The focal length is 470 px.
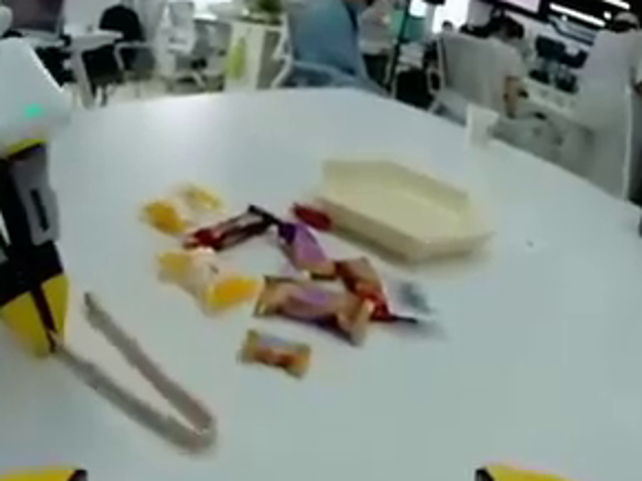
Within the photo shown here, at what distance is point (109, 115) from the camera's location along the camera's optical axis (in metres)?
0.73

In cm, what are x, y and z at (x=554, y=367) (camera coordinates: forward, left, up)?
(35.1, -20.0, -10.5)

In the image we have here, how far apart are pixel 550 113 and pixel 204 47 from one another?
3.33 metres

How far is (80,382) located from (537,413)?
312mm

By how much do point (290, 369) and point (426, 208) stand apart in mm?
337

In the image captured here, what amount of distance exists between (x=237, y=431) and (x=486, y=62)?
2234mm

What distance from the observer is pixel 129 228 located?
414 mm

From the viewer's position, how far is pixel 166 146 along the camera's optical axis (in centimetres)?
62.5

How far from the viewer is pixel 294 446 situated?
24.4 centimetres

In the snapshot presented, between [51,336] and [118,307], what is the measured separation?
6.4 cm

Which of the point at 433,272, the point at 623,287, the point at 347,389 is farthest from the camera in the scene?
the point at 623,287

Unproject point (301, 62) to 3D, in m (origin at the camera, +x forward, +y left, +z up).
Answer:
(2.421, 0.096, 0.970)

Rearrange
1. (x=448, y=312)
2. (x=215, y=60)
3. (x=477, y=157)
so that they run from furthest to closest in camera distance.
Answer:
(x=215, y=60)
(x=477, y=157)
(x=448, y=312)

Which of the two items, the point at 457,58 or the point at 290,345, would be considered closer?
the point at 290,345

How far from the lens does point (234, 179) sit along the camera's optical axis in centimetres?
56.1

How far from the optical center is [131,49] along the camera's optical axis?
223.3cm

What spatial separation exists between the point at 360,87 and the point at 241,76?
1.91 meters

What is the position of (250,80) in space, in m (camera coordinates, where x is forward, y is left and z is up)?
(3.914, 0.603, 1.414)

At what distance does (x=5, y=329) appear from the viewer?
10.44 inches

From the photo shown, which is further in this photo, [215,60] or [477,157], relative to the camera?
[215,60]

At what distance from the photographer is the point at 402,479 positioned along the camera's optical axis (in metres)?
0.24

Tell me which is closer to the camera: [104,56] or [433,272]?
[433,272]

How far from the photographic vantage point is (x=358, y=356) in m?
0.32
